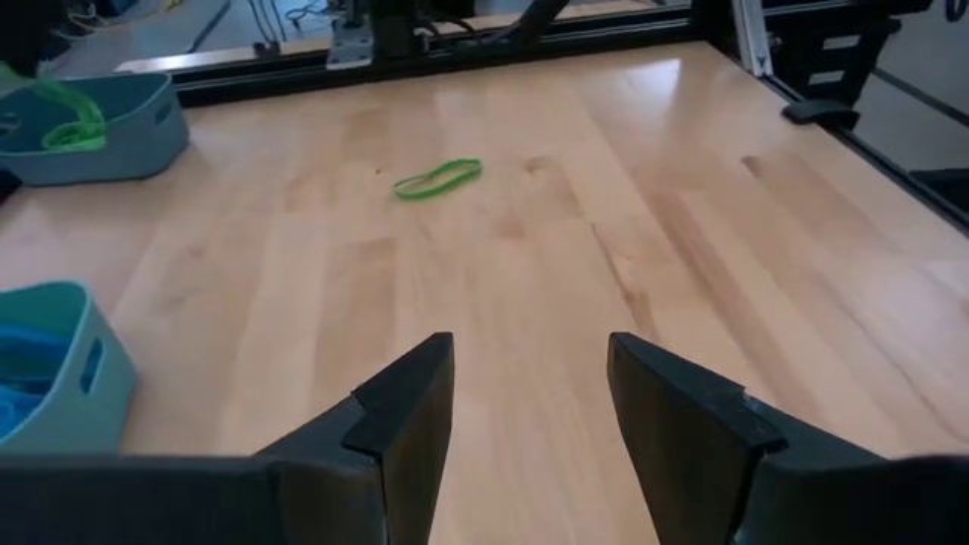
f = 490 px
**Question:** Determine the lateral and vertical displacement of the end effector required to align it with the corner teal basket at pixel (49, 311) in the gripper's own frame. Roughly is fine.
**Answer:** 0.25 metres to the left / 0.05 metres down.

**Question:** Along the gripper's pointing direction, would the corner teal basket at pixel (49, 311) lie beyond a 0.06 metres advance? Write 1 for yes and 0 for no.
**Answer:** 1

